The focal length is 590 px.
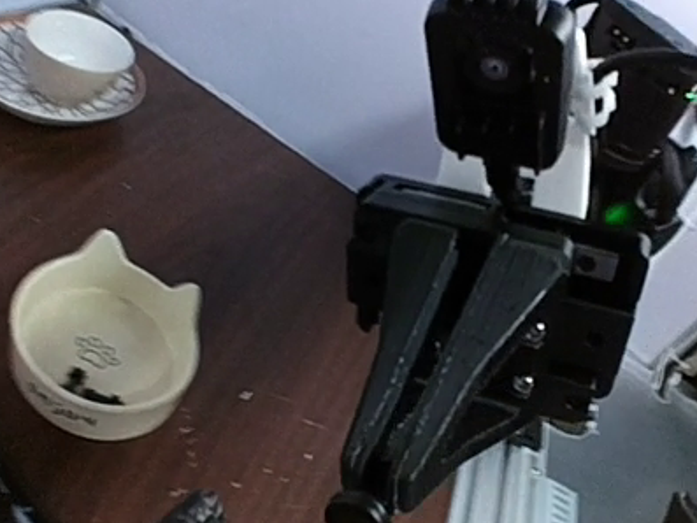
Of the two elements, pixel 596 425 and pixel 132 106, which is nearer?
pixel 132 106

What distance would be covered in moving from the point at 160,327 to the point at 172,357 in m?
0.026

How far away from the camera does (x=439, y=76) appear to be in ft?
0.470

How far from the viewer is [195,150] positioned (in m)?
0.627

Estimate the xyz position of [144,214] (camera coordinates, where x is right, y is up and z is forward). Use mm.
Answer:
(-186, 40, 517)

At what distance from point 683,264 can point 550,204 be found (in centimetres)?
63.8

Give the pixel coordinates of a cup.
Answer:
[74,50]

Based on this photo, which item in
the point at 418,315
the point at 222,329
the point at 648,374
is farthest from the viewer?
the point at 648,374

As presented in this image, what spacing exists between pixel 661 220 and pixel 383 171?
525 millimetres

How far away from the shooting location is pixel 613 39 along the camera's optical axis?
0.206 m

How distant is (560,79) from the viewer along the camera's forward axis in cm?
12.5

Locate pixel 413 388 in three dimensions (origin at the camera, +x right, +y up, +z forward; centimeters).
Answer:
(1.7, -3.4, 15.4)

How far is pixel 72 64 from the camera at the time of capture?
48.5 centimetres

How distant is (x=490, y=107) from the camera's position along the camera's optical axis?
142mm

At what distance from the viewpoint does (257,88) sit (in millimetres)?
781

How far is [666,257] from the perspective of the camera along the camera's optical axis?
701 mm

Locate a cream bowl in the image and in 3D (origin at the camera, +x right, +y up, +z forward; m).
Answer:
(97, 348), at (-0.174, -0.060, 0.382)

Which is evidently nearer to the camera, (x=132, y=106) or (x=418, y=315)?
(x=418, y=315)

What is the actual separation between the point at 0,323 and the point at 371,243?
0.994 ft
